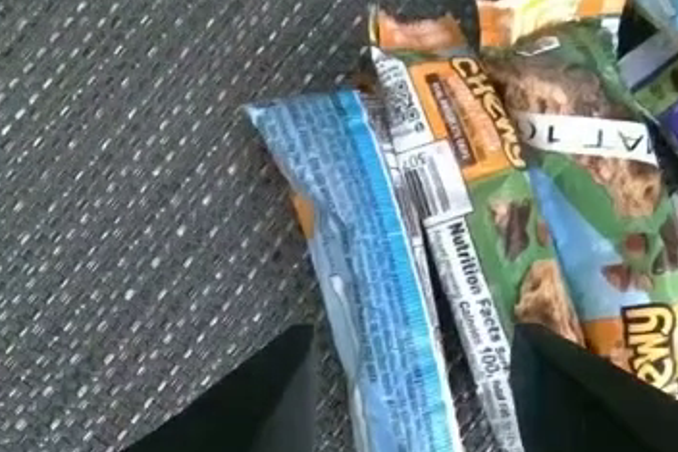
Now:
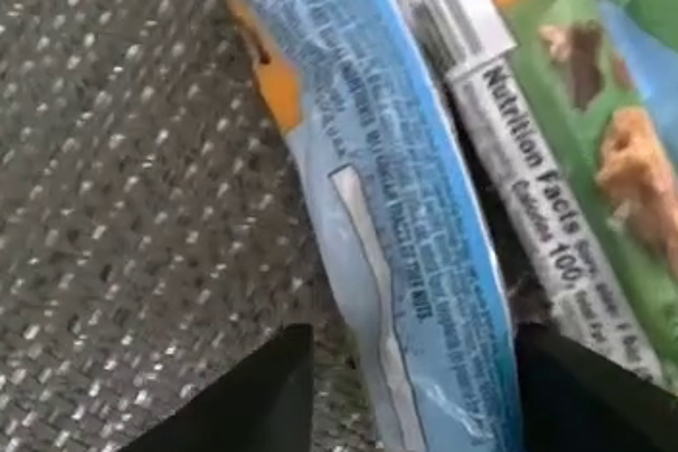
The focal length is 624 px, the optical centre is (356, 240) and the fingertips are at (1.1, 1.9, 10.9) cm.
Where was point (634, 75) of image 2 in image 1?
[553, 231]
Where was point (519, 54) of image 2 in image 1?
[474, 216]
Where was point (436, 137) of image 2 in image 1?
[399, 264]
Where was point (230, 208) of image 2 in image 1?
[257, 287]
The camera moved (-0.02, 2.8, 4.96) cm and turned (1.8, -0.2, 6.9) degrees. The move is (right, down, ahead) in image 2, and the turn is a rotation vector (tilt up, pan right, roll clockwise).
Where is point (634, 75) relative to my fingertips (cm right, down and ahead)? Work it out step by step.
Same point in image 1: (553, 231)
Lens distortion: small
Without the rotation = (553, 231) rotated by (-1.8, 0.2, -6.9) degrees = (554, 227)
Disparity in y = 227 - 75 = 152 px
Pixels from centre = 227 - 240 = -13 px
Depth = (focal length * move down - pixels from centre * move ahead) / disparity = (624 * 2.8 - (-13) * 4.96) / 152 = (1747.2 - (-64.48)) / 152 = 1811.68 / 152 = 11.9 cm
Right of the camera = (x - centre x) * depth / focal length = (634 - 356) * 11.9 / 624 = 5.3 cm
Down from the camera = (y - centre y) * depth / focal length = (75 - 240) * 11.9 / 624 = -3.1 cm
From the fingertips = (right, down, depth) - fingertips = (5.3, -3.1, 11.9) - (1.1, 1.9, 10.9) = (4.2, -5.0, 1.0) cm
Would the fingertips close on that exact spot? no
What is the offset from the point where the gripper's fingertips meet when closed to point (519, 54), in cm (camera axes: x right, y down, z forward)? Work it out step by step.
Same point in image 1: (474, 216)
Lens distortion: small
Without the rotation = (474, 216) rotated by (-1.8, 0.2, -6.9) degrees = (474, 221)
Disparity in y = 221 - 54 = 167 px
Pixels from centre = 221 - 240 = -19 px
Depth = (focal length * move down - pixels from centre * move ahead) / disparity = (624 * 2.8 - (-19) * 4.96) / 167 = (1747.2 - (-94.24)) / 167 = 1841.44 / 167 = 11.0 cm
Right of the camera = (x - centre x) * depth / focal length = (519 - 356) * 11.0 / 624 = 2.9 cm
Down from the camera = (y - centre y) * depth / focal length = (54 - 240) * 11.0 / 624 = -3.3 cm
From the fingertips = (right, down, depth) - fingertips = (2.9, -3.3, 11.0) - (1.1, 1.9, 10.9) = (1.8, -5.2, 0.1) cm
Would the fingertips close on that exact spot? no
